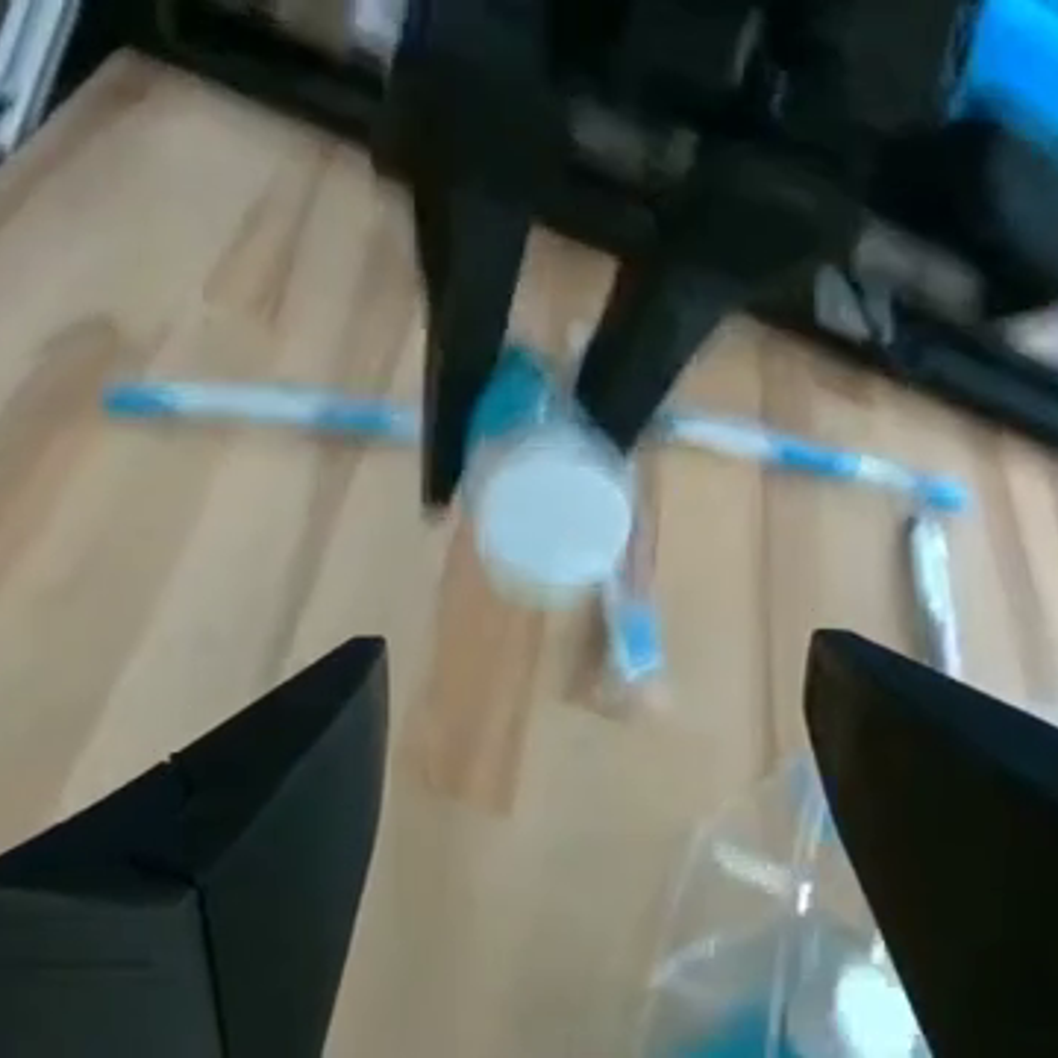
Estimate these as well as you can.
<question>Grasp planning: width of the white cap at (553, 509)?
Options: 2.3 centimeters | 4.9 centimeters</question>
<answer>2.3 centimeters</answer>
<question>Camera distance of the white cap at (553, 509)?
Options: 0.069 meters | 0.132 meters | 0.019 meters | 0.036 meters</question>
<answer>0.132 meters</answer>
